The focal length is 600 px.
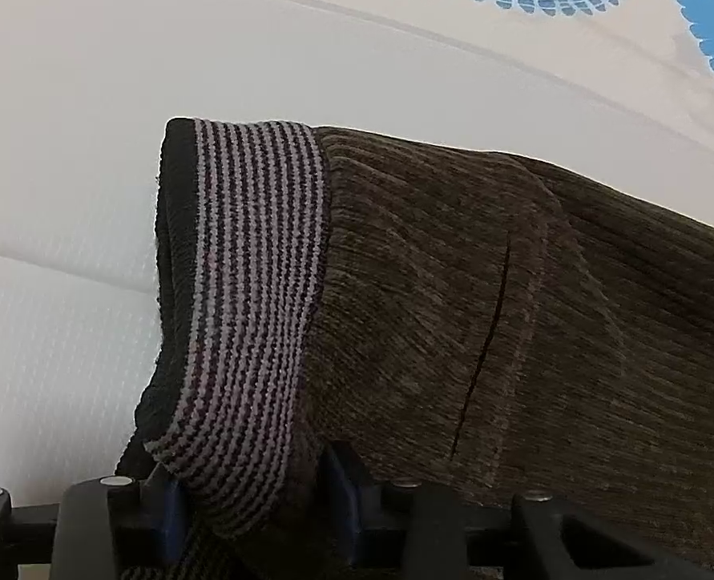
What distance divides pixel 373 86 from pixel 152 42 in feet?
0.331

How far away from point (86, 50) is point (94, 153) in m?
0.053

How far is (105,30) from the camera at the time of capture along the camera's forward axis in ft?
0.770

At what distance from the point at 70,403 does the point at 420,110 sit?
0.195 meters

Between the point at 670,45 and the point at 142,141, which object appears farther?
the point at 670,45

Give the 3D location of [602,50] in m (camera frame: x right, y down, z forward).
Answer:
(0.150, -0.141, 0.318)

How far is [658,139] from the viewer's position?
12.32 inches

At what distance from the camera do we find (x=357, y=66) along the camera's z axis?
0.265 metres

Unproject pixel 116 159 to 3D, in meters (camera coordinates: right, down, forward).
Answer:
(-0.094, -0.053, 0.223)

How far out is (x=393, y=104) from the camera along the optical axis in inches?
10.46

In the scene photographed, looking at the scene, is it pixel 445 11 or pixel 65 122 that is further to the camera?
pixel 445 11

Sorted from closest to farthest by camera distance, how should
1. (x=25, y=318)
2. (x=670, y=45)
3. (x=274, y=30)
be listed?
1. (x=25, y=318)
2. (x=274, y=30)
3. (x=670, y=45)

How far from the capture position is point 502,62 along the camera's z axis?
29.2 cm

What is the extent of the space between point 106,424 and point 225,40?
0.172 meters

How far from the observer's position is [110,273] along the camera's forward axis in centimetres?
21.2

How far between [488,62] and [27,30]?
0.223 metres

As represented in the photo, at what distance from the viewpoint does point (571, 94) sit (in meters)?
0.300

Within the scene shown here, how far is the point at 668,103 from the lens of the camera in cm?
32.5

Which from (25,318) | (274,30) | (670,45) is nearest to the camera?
(25,318)

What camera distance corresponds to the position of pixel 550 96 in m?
0.295

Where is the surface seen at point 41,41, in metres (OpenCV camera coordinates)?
(-0.136, -0.113, 0.225)

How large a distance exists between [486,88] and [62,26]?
202mm
